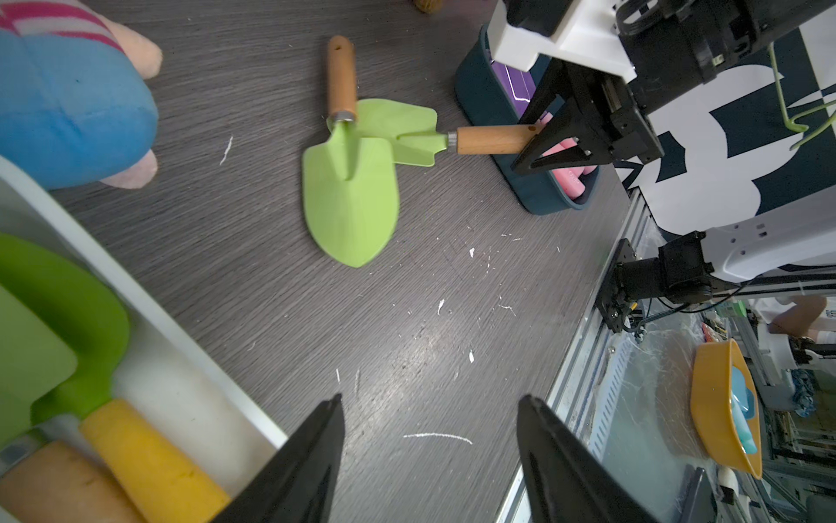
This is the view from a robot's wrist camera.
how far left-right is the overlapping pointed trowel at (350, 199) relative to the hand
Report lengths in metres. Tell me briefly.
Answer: For the overlapping pointed trowel at (350, 199): 0.056 m left.
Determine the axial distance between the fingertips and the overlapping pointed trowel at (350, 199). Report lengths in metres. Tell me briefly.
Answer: Around 0.150 m to go.
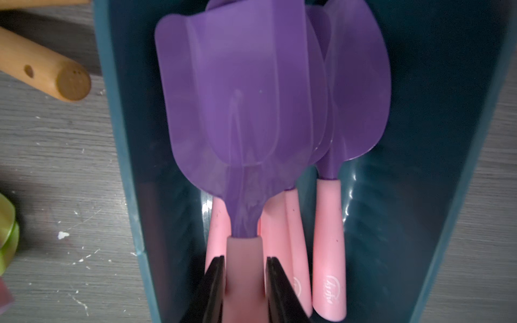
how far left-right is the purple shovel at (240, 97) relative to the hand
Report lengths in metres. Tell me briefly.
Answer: For the purple shovel at (240, 97): 0.005 m left.
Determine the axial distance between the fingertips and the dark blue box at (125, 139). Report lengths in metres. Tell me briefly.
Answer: Around 0.012 m to go.
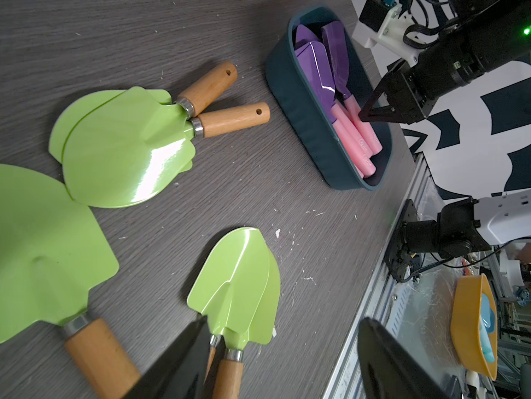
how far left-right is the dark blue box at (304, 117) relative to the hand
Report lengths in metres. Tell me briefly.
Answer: For the dark blue box at (304, 117): 0.033 m right.
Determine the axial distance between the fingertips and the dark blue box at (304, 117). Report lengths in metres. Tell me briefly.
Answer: Around 0.259 m to go.
